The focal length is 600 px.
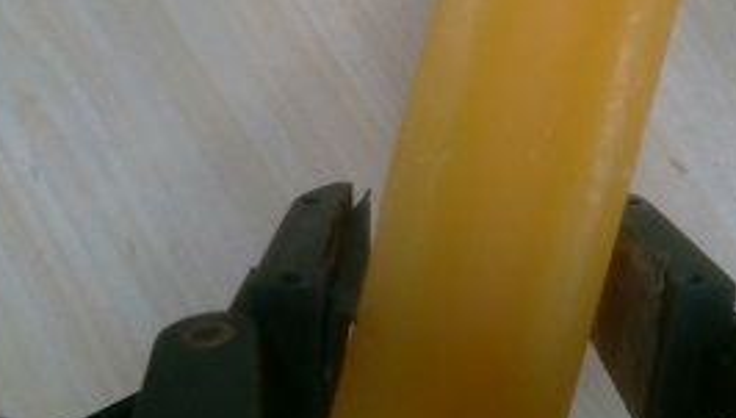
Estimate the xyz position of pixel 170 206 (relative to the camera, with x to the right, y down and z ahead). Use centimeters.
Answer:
(-4.9, -0.1, 15.5)

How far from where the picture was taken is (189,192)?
15.4 cm

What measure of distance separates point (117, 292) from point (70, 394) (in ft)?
0.100

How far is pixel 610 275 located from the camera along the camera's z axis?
0.087 m

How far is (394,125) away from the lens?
144 millimetres

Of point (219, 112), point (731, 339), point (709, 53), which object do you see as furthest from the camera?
point (219, 112)

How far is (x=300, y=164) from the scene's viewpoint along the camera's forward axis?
0.488 feet

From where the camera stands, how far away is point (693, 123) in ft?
0.435

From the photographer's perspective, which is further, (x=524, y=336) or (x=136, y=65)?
(x=136, y=65)

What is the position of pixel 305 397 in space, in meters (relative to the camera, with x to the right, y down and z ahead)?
(-0.007, 0.023, 0.074)

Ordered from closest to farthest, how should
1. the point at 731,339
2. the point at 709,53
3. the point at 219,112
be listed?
1. the point at 731,339
2. the point at 709,53
3. the point at 219,112

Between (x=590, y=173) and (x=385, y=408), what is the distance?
0.038 metres

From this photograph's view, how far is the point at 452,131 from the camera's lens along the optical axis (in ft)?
0.240

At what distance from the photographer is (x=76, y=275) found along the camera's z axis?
16.1cm

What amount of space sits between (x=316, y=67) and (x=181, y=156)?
0.134ft

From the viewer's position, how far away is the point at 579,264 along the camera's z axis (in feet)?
0.238

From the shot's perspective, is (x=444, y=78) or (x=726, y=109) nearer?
(x=444, y=78)

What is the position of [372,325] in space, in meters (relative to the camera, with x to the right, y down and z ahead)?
(0.001, 0.015, 0.077)

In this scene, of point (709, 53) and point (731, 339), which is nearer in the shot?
point (731, 339)

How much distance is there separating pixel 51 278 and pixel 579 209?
142 millimetres

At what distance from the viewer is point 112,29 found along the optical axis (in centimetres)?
15.4
